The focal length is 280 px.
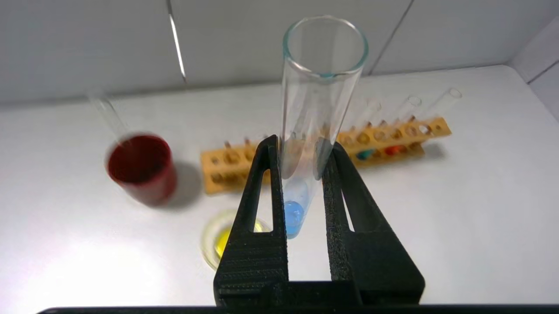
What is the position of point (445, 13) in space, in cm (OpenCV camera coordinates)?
(31.6, -26.5, 52.4)

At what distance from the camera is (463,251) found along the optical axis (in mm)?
468

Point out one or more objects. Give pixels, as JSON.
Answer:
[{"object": "tube", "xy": [293, 216]}]

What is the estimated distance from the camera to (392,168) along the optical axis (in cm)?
52.7

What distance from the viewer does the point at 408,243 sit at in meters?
0.463

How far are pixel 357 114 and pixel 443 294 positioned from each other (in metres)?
0.345

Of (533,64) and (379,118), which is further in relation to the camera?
(533,64)

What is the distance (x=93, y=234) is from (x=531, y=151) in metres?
0.840

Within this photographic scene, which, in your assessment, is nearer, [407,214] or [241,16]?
[241,16]

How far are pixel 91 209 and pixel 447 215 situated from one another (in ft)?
1.942

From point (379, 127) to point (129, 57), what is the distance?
42.9 centimetres

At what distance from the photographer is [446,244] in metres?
0.470

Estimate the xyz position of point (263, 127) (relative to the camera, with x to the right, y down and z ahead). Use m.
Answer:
(-0.026, -0.052, 0.534)

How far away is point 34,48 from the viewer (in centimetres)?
41.7

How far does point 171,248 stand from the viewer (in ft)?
1.361

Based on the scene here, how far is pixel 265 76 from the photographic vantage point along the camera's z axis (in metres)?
0.578

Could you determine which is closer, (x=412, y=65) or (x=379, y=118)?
(x=379, y=118)

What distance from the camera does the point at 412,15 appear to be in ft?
1.679
